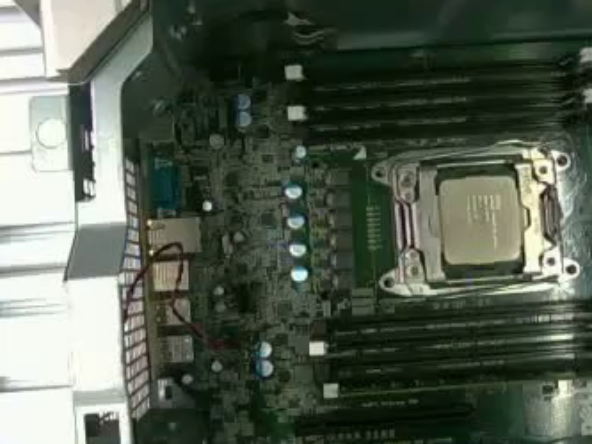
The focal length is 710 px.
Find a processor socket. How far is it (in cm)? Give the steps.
Location: (475, 210)
Endpoints: (395, 225), (558, 214)
Span in the image = sqrt((558 - 395)^2 + (225 - 214)^2) = 163 px
Physical span: about 8.3 cm
Depth = focal length * physical span / span in the image = 710 * 8.3 / 163 = 36.2 cm
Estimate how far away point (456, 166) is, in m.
0.355
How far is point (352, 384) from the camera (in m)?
0.353
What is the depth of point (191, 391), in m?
0.354
